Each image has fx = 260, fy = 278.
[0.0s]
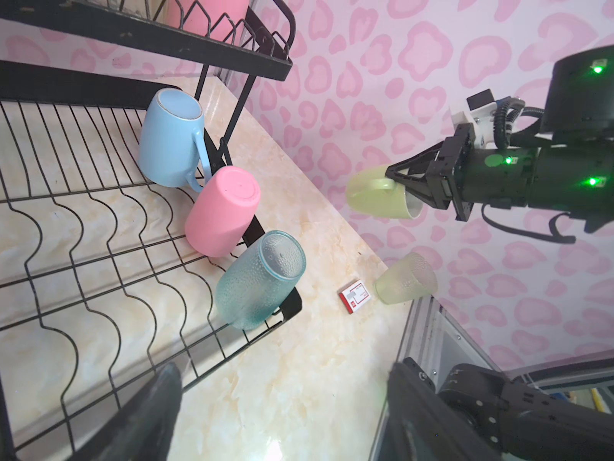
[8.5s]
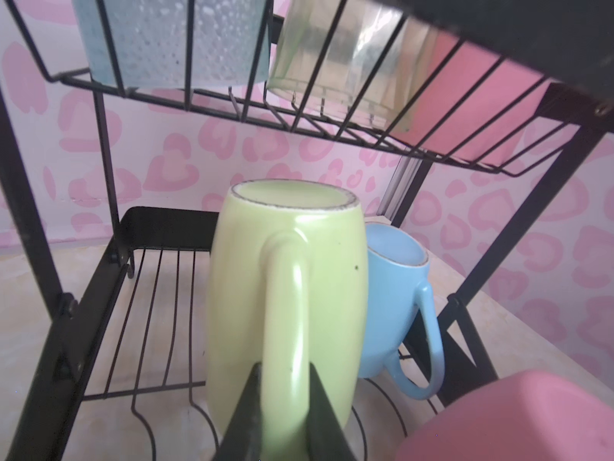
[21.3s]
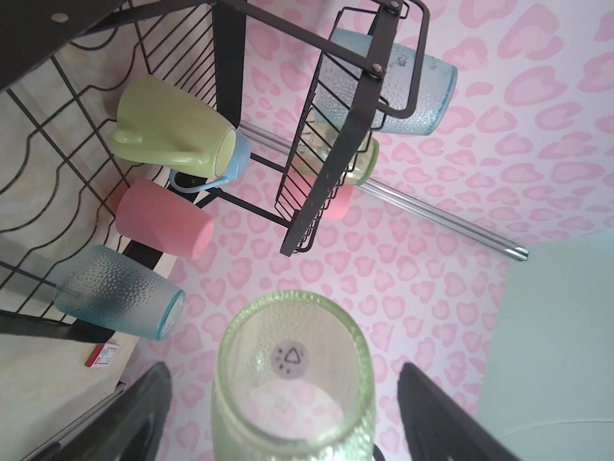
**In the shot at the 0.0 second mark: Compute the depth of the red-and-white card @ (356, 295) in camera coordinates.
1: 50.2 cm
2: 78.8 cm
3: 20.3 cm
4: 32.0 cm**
1

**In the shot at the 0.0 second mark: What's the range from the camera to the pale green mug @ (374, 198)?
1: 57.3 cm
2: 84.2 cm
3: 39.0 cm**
3

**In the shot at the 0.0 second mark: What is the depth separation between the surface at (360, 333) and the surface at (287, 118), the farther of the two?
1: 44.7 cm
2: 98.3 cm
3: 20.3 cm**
3

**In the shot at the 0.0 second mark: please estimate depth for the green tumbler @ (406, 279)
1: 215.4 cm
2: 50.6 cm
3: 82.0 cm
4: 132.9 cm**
2

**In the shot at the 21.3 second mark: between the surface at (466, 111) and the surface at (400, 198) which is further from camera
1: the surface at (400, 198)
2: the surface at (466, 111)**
1

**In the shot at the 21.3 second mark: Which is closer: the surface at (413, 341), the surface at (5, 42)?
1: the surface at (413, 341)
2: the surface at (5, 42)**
2

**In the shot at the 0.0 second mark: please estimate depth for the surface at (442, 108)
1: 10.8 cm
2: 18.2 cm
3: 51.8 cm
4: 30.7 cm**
3

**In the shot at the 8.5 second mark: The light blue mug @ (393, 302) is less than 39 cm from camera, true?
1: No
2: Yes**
2

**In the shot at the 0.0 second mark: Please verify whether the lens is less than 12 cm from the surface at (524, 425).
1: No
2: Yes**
1

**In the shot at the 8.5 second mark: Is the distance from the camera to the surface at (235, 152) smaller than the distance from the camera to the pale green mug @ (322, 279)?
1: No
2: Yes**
1

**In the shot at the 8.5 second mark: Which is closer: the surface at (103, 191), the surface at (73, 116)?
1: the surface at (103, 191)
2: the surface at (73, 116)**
2

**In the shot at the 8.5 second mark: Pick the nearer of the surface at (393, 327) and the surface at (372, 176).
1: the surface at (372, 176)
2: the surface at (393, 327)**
2

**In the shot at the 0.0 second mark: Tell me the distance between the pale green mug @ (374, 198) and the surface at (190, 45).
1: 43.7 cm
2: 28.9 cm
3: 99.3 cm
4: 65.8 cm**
2

